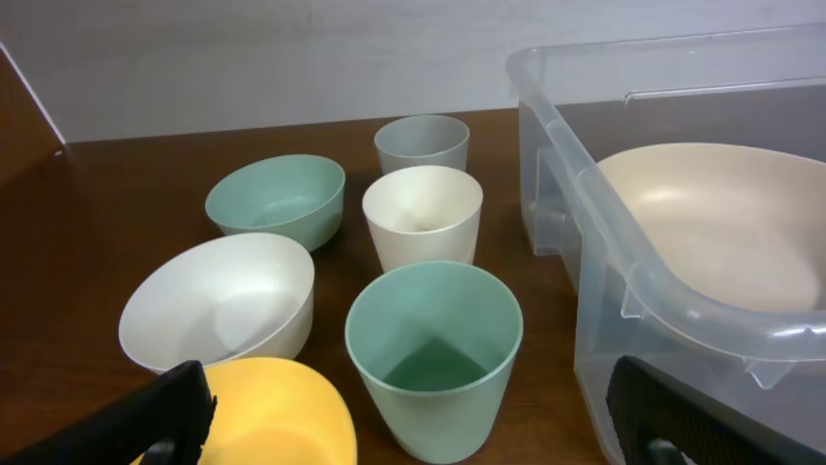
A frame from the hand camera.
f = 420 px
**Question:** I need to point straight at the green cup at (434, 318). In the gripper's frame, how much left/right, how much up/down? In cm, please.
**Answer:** right by 1.1 centimeters, down by 7.2 centimeters

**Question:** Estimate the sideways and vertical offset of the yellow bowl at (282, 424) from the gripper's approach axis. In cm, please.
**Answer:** left by 7.4 centimeters, down by 12.6 centimeters

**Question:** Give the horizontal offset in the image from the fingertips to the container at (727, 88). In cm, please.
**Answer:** right by 24.0 centimeters

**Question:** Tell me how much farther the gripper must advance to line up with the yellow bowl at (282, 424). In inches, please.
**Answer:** 3.6 inches

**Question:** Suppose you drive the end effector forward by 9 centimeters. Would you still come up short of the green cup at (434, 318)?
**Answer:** yep

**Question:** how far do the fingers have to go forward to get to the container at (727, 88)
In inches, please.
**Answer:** 10.4 inches

